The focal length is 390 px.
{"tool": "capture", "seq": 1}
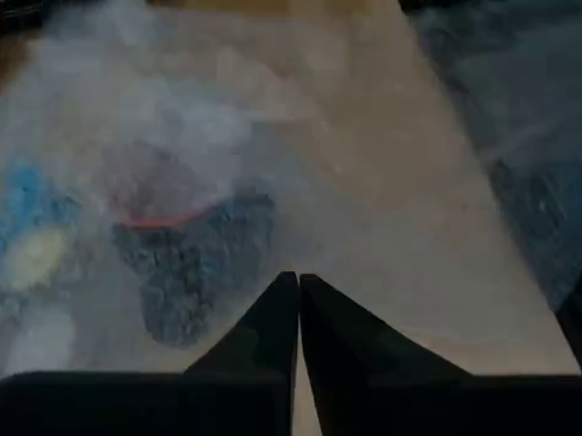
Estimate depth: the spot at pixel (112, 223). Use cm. 32.7 cm.
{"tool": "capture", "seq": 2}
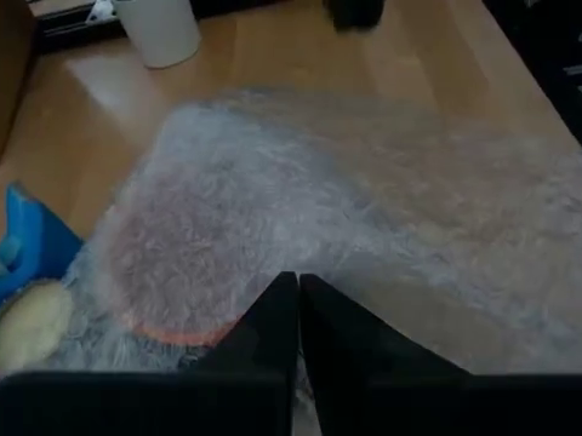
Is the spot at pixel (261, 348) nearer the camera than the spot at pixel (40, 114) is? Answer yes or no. Yes.
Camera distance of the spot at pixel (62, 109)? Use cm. 40.8 cm.
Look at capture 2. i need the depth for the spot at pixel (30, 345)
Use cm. 20.9 cm.
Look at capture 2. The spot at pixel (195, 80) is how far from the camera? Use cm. 39.9 cm.
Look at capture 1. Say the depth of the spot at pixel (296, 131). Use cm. 36.1 cm.
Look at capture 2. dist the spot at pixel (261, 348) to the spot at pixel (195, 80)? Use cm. 38.5 cm.
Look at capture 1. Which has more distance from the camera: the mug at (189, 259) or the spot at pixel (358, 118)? The spot at pixel (358, 118).
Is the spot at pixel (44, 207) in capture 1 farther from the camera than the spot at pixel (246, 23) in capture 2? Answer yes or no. No.
